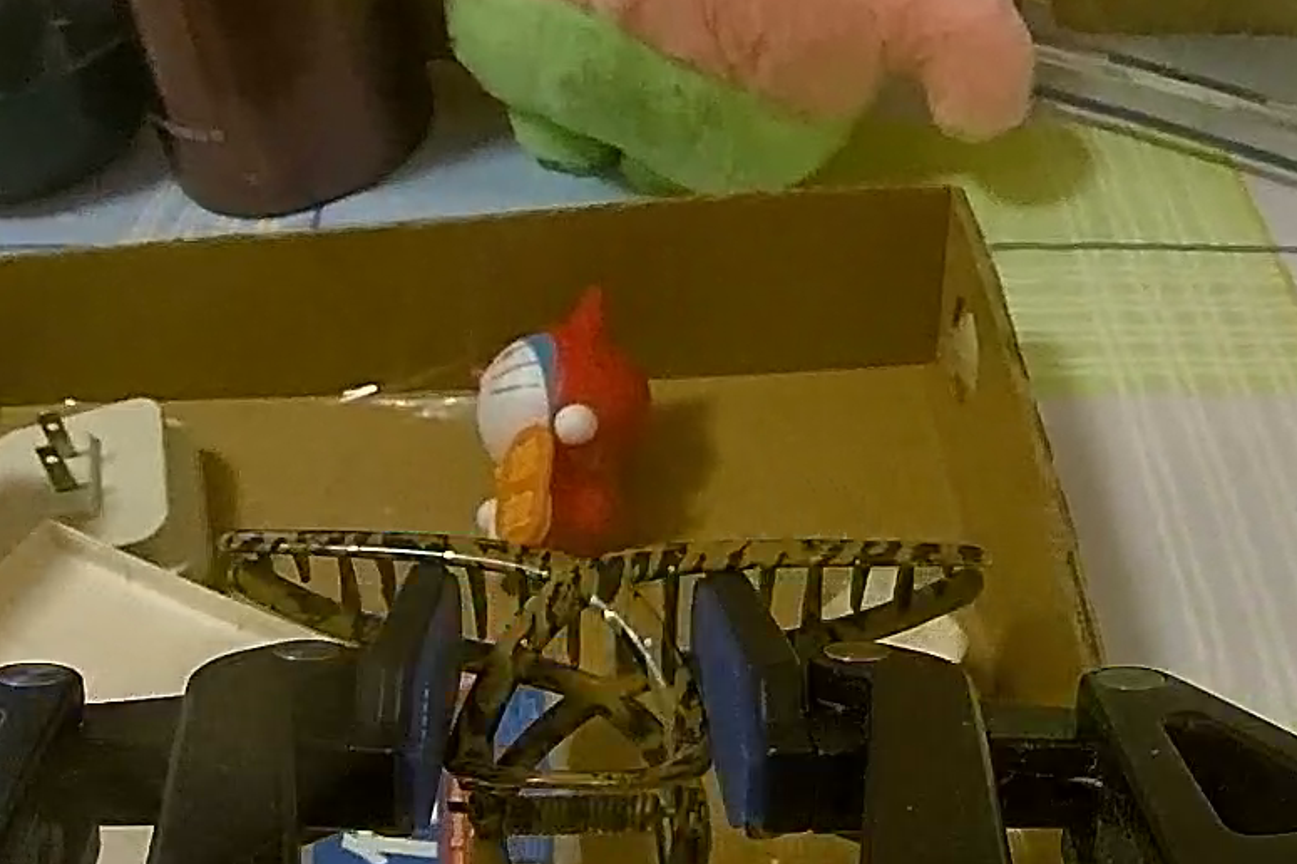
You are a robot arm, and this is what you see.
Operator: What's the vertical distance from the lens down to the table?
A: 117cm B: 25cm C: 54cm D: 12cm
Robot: B
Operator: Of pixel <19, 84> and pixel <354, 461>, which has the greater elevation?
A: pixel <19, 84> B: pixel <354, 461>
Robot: A
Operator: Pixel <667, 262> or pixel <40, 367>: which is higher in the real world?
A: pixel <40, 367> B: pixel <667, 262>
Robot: B
